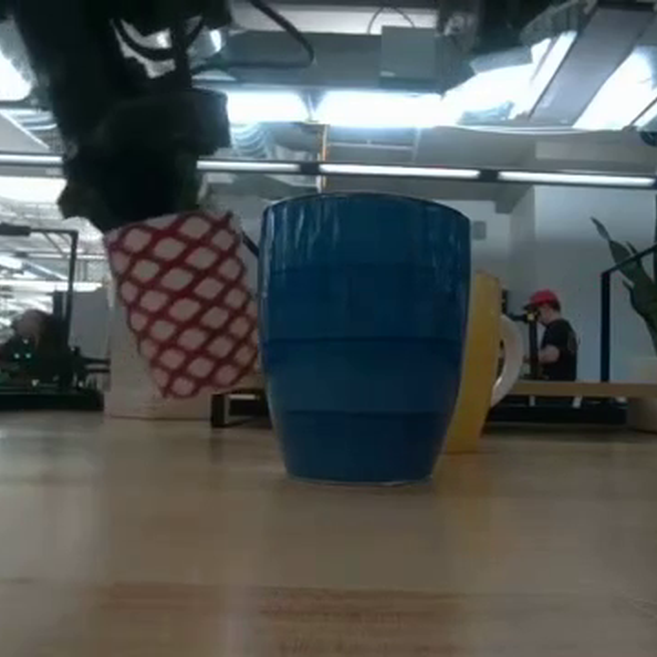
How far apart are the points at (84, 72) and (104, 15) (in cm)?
4.6
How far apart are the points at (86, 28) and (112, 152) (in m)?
0.107
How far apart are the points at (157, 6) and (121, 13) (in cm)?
2.7
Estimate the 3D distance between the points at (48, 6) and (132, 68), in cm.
5.4
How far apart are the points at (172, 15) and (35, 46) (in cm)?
8.4
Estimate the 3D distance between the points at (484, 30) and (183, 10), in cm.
22.0
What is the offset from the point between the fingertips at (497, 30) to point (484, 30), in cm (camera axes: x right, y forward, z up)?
-0.7, 1.3, 0.6
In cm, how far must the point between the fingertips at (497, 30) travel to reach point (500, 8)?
3.1
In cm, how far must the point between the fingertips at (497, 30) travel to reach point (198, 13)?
21.3
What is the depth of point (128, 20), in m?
0.384
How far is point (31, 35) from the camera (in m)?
0.360
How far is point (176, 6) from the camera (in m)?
0.373
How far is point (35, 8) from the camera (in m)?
0.356
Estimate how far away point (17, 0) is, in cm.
35.7
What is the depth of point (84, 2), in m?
0.366
